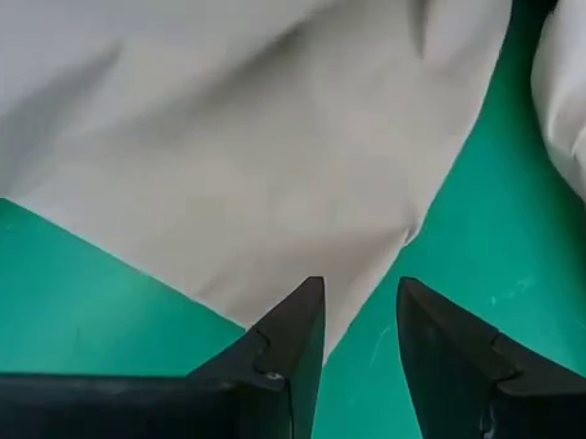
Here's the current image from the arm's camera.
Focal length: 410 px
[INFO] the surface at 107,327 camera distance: 7 in
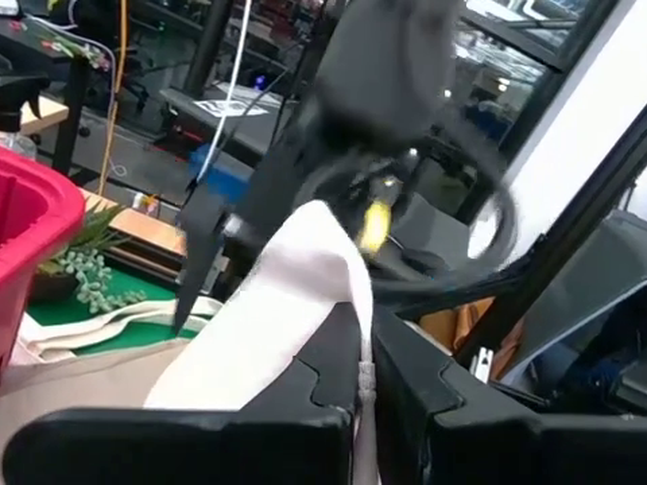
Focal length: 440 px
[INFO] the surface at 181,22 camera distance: 124 in
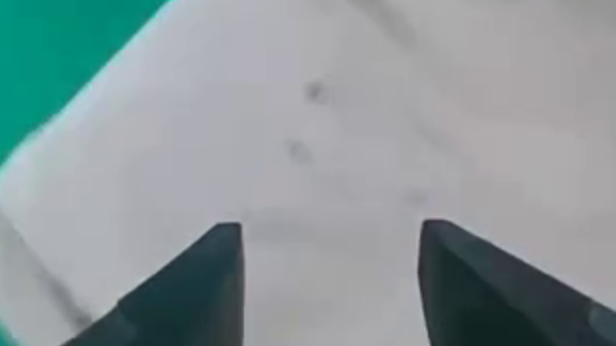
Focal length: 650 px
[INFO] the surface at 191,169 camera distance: 10 in
